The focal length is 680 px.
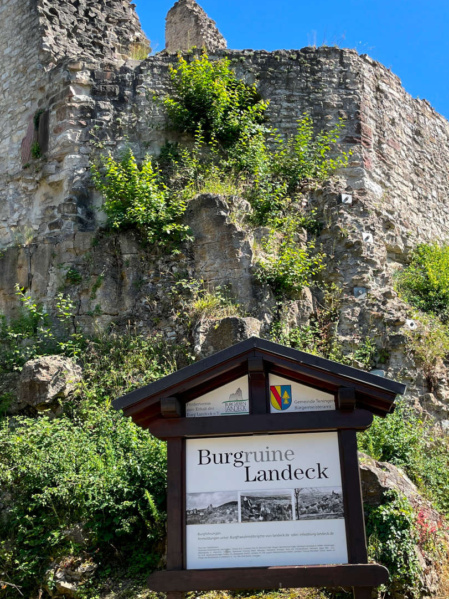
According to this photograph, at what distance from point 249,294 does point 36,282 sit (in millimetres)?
3335

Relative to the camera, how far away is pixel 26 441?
7.82m

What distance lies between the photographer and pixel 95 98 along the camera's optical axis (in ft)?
38.6

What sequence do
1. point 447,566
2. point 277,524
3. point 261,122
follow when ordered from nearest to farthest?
point 277,524 → point 447,566 → point 261,122

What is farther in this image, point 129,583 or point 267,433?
point 129,583

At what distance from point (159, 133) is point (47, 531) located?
7.02 meters

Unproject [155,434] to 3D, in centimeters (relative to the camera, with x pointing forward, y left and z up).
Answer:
(515, 52, -102)

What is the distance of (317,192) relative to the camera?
11304 millimetres

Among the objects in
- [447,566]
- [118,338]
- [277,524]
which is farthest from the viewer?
[118,338]

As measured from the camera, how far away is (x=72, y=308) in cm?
995

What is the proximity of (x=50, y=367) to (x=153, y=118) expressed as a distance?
16.4 ft

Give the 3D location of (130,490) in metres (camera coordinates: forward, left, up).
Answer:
(7.08, 0.97, -1.99)

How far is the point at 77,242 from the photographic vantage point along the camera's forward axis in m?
10.4

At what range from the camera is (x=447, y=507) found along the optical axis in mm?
7557

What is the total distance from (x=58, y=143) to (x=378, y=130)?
19.3ft

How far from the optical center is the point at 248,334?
8.63 meters

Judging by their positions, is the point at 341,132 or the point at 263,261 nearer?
the point at 263,261

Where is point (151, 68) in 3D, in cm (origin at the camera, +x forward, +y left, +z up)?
(1205, 126, 401)

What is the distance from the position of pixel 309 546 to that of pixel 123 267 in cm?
613

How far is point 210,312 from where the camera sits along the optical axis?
9.38m

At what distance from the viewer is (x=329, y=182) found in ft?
37.6

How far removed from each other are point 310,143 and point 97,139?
3656 millimetres

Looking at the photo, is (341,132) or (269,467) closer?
(269,467)
